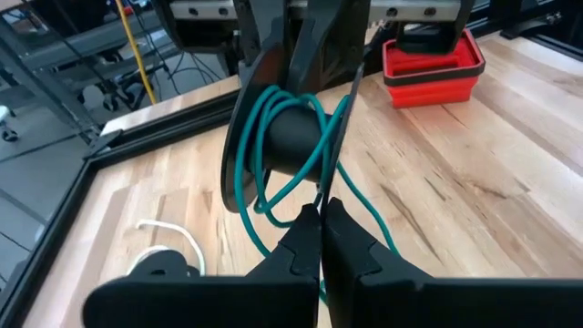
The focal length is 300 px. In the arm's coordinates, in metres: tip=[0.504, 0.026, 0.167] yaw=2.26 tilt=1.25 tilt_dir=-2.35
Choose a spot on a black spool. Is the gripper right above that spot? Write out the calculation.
Black spool: at (291, 137)
Going straight down, the gripper lands: below the picture
Error right in the picture ≈ -0.005 m
Error up in the picture ≈ 0.026 m
Picture right, in the arm's axes = (cos(yaw), sin(yaw)) = (cos(2.26), sin(2.26)) = (-0.636, 0.772)
Picture up, in the arm's axes = (-sin(yaw), cos(yaw)) = (-0.772, -0.636)
Move = error right × picture right + error up × picture up = -0.005 × (-0.636, 0.772) + 0.026 × (-0.772, -0.636) = (-0.017, -0.020) m
New position = tip + move = (0.504, 0.026) + (-0.017, -0.020) = (0.487, 0.006) m
Length of the move = √((-0.017)² + (-0.020)²) = 0.026 m
Lined up (within 0.02 m)? 0.026 ≥ 0.02, so no
